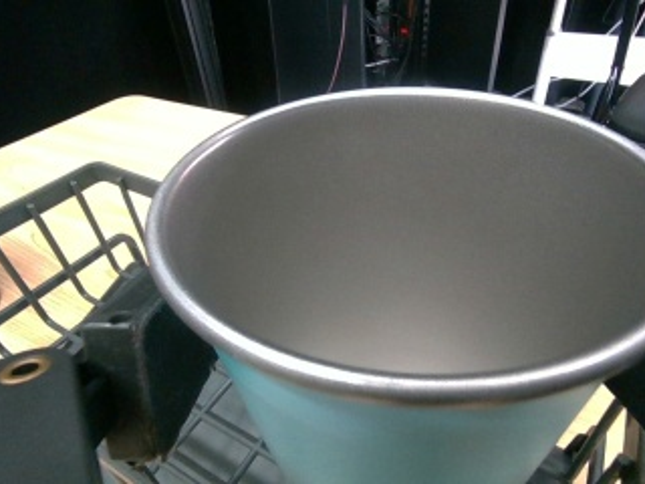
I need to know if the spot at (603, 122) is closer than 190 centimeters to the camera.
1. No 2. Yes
2
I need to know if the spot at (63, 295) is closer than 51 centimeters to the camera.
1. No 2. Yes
2
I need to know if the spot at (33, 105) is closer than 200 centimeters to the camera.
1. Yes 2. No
1
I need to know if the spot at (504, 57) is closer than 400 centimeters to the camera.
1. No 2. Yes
2
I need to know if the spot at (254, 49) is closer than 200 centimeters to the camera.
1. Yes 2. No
1
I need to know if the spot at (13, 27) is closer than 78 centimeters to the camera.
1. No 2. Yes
1
